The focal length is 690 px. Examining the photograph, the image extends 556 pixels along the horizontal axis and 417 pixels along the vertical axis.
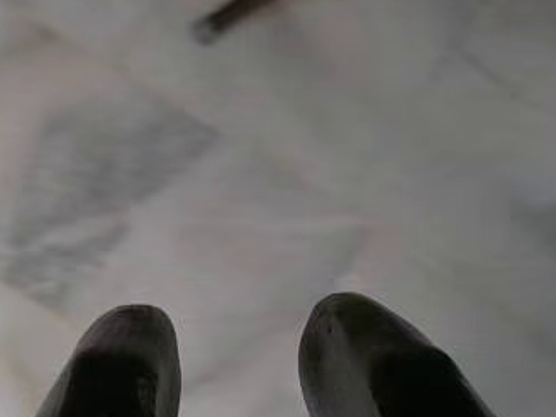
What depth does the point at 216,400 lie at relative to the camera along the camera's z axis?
0.640m

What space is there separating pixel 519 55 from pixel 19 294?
2.053ft

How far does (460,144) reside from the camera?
0.807m

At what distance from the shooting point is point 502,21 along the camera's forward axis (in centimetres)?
85.1

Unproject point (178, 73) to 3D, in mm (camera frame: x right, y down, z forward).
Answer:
(-111, -148, 771)

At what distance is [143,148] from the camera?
741mm

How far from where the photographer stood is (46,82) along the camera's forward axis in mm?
761

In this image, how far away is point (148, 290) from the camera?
680 millimetres

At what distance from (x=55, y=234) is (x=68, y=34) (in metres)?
0.235

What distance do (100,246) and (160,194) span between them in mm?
84

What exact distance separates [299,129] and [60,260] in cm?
29.5

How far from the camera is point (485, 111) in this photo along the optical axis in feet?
2.703

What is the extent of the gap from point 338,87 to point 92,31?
0.284 meters

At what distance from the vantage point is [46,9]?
0.783 m

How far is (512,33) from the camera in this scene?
33.50 inches

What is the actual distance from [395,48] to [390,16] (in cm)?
3.8

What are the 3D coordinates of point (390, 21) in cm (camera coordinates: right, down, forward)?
(12.4, -20.9, 82.1)

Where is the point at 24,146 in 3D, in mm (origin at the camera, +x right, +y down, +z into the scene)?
(-280, -69, 740)
